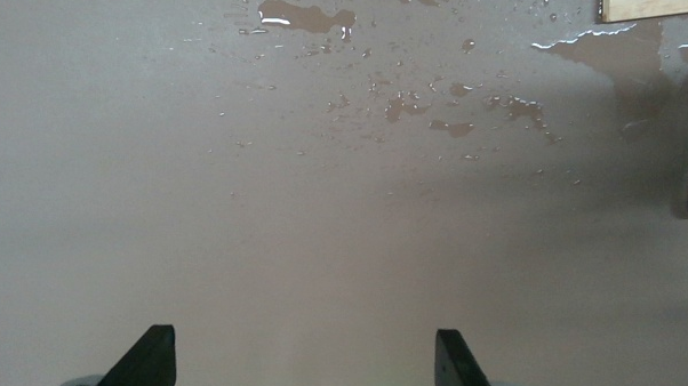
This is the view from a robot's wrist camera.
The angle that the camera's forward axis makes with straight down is 16 deg.
